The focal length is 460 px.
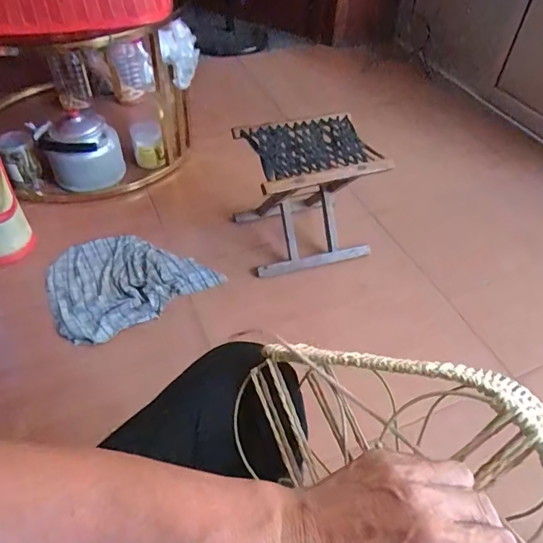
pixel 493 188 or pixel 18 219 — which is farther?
pixel 493 188

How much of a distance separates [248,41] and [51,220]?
1415 mm

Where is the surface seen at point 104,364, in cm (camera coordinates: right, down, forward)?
(-40.0, 22.3, 110.2)

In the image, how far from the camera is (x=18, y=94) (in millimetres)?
1625

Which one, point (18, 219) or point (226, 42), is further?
point (226, 42)

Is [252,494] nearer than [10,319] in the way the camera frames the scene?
Yes

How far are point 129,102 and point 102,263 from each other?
803 millimetres

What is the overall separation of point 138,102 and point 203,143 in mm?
405

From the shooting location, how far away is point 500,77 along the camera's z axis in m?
1.737

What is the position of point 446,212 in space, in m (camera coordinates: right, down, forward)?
(0.596, -0.201, 1.560)

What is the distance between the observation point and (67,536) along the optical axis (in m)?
0.278

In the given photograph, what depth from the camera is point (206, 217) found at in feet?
4.419

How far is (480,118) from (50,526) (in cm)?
199.4

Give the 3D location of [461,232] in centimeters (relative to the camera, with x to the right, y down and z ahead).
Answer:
(61.3, -12.4, 147.6)

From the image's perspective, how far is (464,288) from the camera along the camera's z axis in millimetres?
1267

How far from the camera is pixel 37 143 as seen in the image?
1242mm

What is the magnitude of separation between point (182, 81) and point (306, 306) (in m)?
0.746

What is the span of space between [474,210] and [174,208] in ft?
3.420

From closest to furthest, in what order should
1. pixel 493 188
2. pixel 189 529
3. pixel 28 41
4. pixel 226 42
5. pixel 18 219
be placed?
pixel 189 529
pixel 28 41
pixel 18 219
pixel 493 188
pixel 226 42

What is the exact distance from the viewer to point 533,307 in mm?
1215

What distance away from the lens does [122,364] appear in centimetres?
110.9

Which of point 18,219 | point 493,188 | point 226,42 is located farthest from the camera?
point 226,42

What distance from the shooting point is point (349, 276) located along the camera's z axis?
118.0cm
